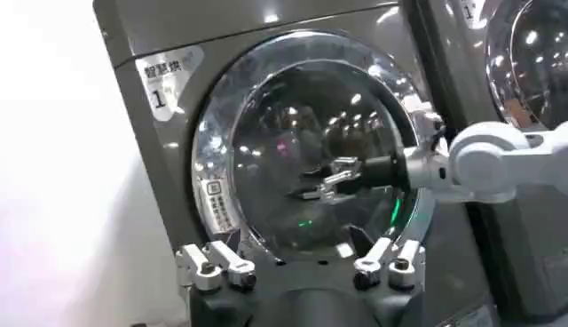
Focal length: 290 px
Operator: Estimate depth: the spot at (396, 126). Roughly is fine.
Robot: around 60 cm
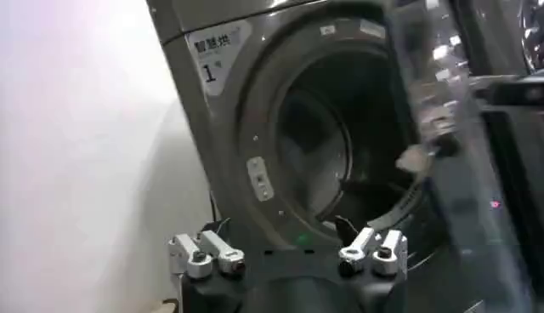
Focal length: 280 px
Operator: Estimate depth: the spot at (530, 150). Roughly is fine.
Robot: around 68 cm
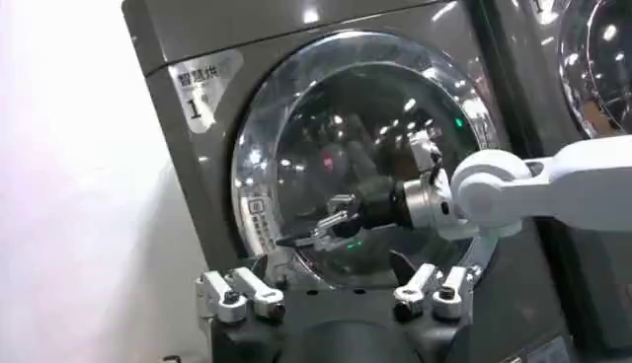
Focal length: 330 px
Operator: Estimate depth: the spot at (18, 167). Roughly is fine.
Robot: around 111 cm
